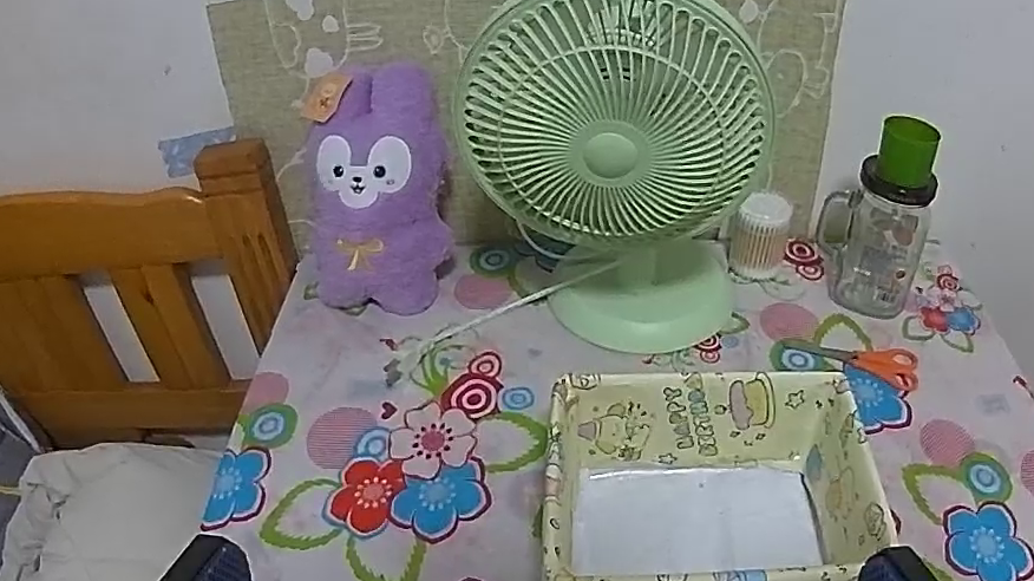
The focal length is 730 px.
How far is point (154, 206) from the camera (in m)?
0.67
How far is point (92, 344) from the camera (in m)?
0.81
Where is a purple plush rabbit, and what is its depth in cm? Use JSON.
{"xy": [379, 240], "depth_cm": 63.1}
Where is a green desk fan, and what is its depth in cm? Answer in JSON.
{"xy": [615, 117], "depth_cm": 43.7}
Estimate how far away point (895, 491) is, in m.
0.50
